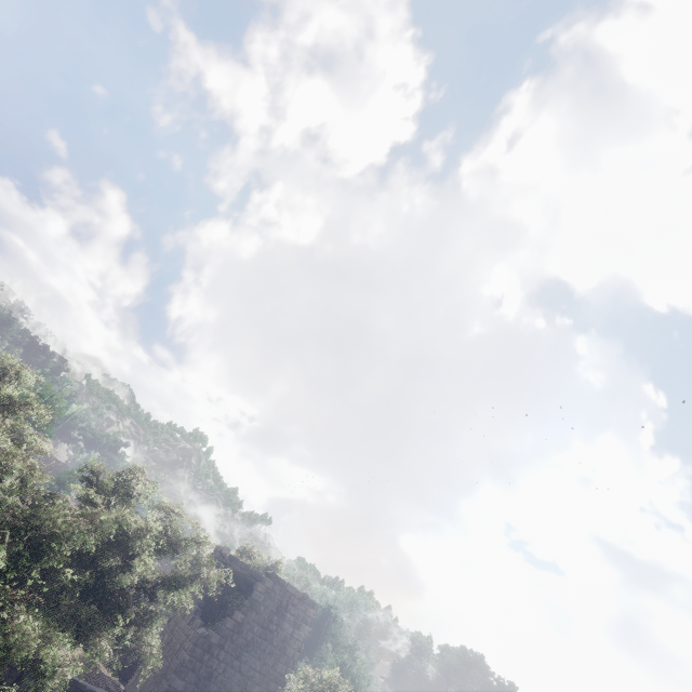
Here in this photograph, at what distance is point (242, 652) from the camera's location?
61.4ft

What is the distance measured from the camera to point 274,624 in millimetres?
20047

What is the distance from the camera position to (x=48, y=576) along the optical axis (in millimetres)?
9469

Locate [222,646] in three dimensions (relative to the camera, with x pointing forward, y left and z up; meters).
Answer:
(18.31, 6.55, -15.88)

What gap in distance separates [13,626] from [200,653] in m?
14.3

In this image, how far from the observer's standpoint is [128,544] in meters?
11.2

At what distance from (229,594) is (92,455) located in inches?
2363

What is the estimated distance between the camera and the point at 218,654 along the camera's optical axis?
713 inches

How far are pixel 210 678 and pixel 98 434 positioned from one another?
263 ft

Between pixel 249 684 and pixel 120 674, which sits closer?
pixel 249 684

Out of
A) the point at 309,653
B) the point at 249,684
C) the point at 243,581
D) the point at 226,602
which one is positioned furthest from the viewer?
the point at 309,653

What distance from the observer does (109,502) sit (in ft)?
41.3

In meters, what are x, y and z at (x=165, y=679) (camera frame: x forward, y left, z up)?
(17.23, 8.97, -16.62)

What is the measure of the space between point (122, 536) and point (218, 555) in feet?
46.1

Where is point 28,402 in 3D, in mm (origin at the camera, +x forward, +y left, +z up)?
(14266, 13084, -2340)

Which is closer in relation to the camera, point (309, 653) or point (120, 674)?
point (120, 674)

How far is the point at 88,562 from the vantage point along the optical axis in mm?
11133

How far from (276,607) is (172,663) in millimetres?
5567

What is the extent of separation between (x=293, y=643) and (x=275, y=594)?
2.90 meters

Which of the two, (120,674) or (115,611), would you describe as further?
(120,674)

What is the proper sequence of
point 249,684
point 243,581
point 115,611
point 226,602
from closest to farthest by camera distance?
point 115,611 < point 249,684 < point 243,581 < point 226,602

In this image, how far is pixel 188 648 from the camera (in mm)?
17766

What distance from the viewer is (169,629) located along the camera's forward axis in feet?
68.9
